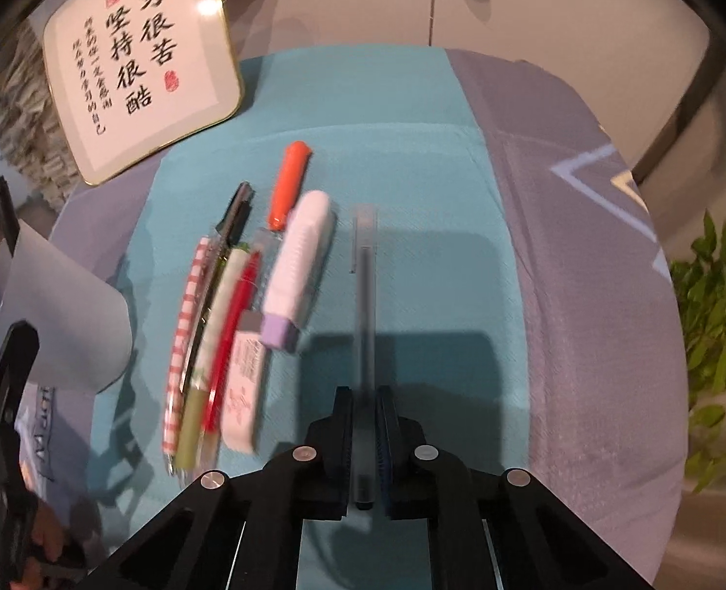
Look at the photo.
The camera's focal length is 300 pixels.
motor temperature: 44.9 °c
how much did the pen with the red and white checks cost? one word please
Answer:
unknown
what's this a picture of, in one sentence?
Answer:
a black two-fingered gripper reaches over a cloth-covered table with a small bunch of pens and other stationery on it.
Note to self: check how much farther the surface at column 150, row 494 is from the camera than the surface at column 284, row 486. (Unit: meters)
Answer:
Around 0.043 metres
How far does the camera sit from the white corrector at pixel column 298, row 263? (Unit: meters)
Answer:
Around 0.123 metres
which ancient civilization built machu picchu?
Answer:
machu picchu was built by the inca.
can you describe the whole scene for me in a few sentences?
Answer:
a black gripper comes in from the bottom of the view, over a teal and purple cloth on a table. several pens, an eraser-like block and a white tube with a purple end lie together on the left. there's also a pale sign with chinese writing at the top left and some green leaves at the right edge.
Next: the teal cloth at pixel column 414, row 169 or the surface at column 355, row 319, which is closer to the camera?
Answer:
The surface at column 355, row 319
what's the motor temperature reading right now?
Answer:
the motor temperature is reading 44.9 °c.
